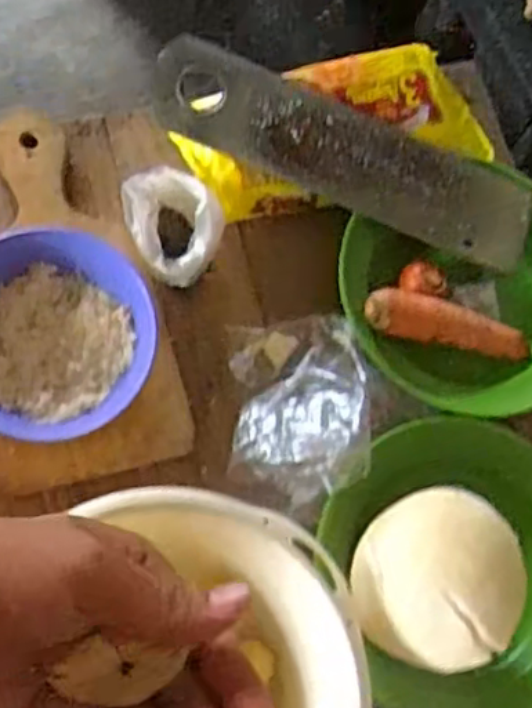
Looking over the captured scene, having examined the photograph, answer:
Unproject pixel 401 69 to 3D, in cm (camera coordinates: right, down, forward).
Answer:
(11.1, -23.4, 69.8)

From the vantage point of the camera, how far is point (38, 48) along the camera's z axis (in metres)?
1.472

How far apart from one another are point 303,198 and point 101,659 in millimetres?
442

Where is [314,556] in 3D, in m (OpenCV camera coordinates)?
(0.030, 0.128, 0.547)

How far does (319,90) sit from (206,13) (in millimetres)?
1093

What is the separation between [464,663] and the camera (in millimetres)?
558

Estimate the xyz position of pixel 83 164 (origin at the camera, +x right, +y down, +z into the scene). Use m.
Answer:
(-0.150, -0.156, 0.688)

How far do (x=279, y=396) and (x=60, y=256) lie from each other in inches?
7.31

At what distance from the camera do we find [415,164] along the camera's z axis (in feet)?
2.264

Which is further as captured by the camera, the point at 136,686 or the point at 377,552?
the point at 377,552

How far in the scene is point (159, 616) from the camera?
0.984 feet

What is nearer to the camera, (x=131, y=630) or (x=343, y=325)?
(x=131, y=630)

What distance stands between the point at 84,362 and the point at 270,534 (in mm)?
182

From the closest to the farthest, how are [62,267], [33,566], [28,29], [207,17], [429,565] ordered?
1. [33,566]
2. [429,565]
3. [62,267]
4. [28,29]
5. [207,17]

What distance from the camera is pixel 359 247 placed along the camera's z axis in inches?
26.43

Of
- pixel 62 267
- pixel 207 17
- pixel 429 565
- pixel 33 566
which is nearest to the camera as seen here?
pixel 33 566

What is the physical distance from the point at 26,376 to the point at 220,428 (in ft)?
0.484

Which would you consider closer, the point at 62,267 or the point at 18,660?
the point at 18,660

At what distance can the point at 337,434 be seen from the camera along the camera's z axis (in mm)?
587

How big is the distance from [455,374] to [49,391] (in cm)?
31.0

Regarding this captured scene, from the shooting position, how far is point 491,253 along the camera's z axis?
2.285ft

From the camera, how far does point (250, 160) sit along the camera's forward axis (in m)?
0.648

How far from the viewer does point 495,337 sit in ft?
2.240
